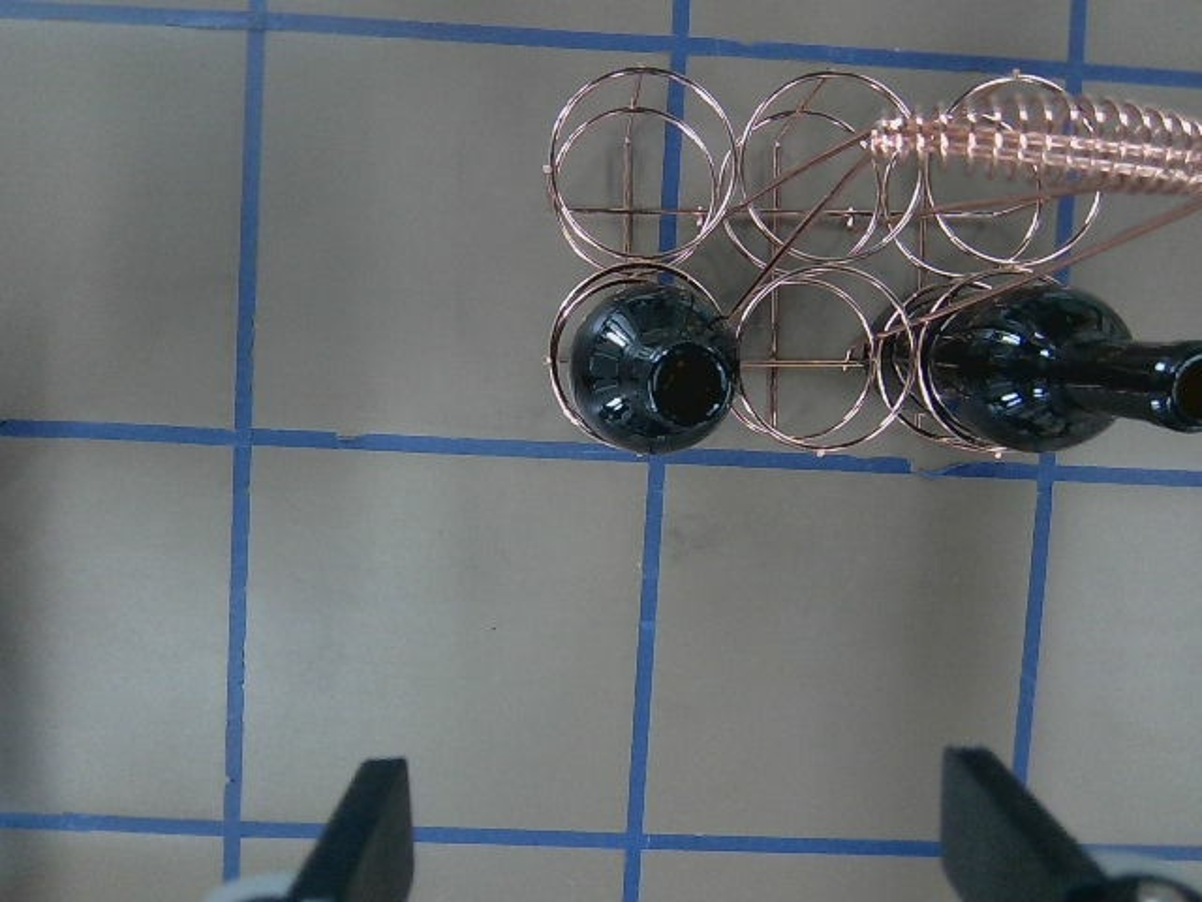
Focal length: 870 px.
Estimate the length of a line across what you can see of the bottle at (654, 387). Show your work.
Actual size ≈ 6.9 cm
Edge pixels: (654, 284), (654, 451)
Size in the image = 451 - 284 = 167 px
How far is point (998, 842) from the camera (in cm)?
12.4
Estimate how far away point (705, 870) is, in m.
0.54
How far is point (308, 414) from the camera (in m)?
0.51
